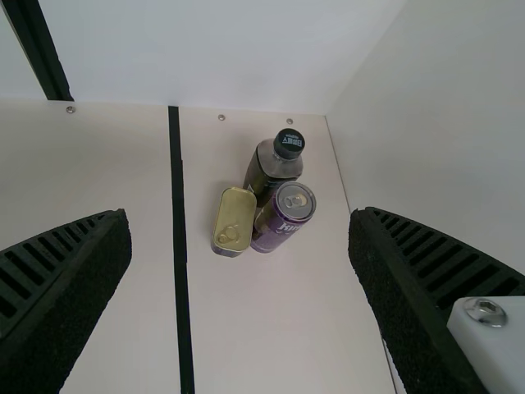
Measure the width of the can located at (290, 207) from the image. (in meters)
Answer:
0.051 m
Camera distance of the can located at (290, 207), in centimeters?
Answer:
40.0 cm
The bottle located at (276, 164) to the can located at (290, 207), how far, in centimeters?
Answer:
7.6 cm
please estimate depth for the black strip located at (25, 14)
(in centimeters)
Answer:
40.5 cm
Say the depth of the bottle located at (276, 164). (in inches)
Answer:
17.6 in
